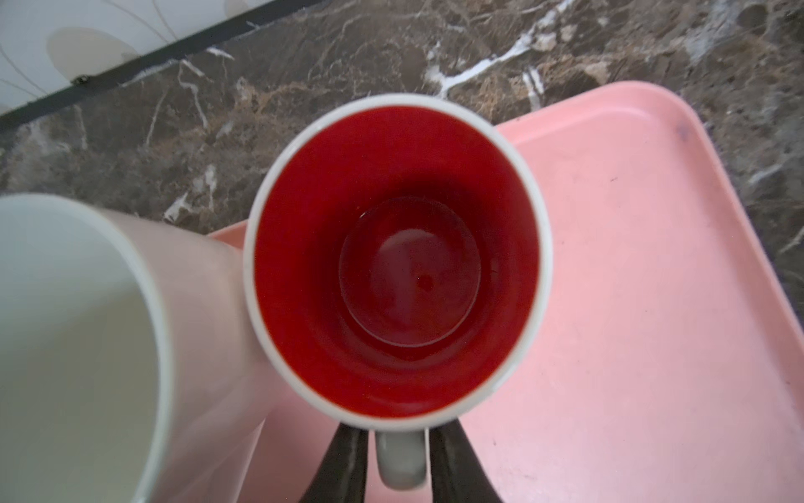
Question: Along the approach axis only, how far from the fingertips to the tray at <630, 305>?
Answer: 5.2 cm

Question: Along the gripper's axis, how far is the white mug at <398, 256> ahead of the jaws?
Answer: 6.5 cm

Question: how should the end effector move to reach the white-lined mug at <65, 348>, relative to itself
Answer: 10.3 cm to the left, then 2.4 cm up, then 0.2 cm forward

Question: In the left-right direction, how far is the tray at <630, 305> from the fingers?
Answer: 11.7 cm to the right

